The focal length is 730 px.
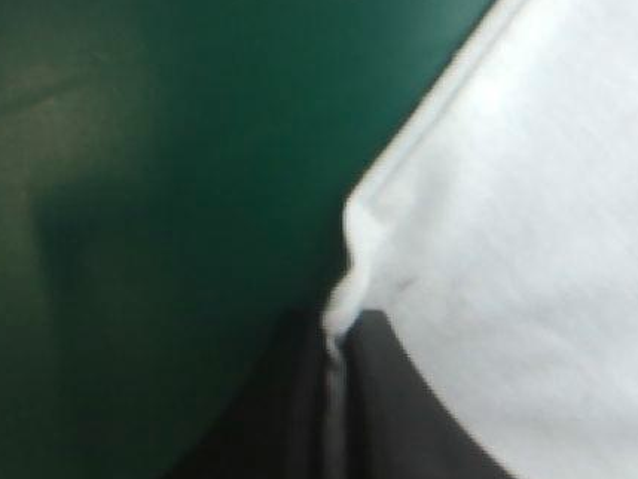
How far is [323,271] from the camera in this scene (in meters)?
0.12

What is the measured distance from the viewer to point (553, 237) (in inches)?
4.63

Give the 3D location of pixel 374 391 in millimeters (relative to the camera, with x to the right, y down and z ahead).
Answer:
(7, 19, 92)

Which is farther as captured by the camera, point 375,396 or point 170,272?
point 170,272

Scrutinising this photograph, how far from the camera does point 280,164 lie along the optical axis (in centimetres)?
11.3

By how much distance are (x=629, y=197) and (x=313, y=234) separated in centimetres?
5.1

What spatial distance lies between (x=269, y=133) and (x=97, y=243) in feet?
0.11

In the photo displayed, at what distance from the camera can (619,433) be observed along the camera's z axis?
0.13 m

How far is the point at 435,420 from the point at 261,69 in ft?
0.18

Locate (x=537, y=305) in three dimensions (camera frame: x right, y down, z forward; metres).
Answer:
(0.036, 0.011, 0.121)

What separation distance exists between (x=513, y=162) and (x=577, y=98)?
0.01 meters

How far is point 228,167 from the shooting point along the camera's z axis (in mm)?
113

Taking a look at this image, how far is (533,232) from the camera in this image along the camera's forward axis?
0.12 meters

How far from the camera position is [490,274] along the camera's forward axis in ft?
0.39

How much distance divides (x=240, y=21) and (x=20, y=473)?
0.09 m

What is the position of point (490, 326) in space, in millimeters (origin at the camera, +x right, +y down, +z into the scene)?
(28, 14, 122)

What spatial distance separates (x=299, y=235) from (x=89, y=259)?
0.03 meters

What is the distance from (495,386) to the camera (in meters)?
0.12

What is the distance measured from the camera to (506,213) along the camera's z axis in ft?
0.38

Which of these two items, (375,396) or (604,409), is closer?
(375,396)
